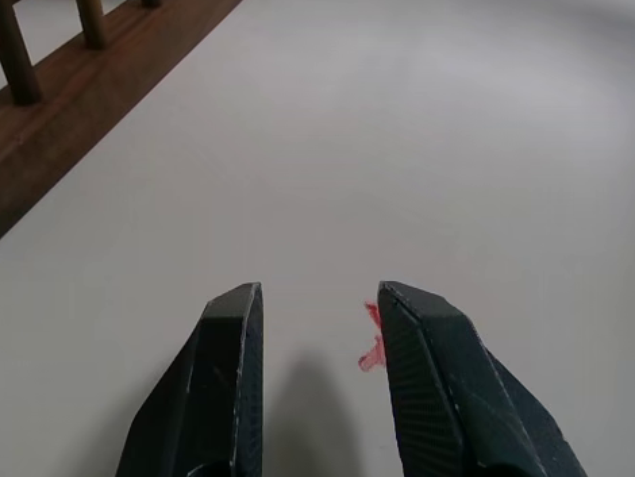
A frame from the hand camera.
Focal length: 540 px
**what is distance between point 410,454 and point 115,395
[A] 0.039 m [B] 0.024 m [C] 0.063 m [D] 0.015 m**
C

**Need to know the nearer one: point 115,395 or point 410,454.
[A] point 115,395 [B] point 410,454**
B

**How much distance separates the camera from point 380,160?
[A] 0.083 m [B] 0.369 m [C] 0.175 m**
C

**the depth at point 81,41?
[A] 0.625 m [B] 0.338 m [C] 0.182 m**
C

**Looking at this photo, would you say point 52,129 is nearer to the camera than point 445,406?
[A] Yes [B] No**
B

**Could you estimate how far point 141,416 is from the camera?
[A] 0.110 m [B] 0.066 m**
B

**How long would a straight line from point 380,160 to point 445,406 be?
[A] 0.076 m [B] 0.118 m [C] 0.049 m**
B

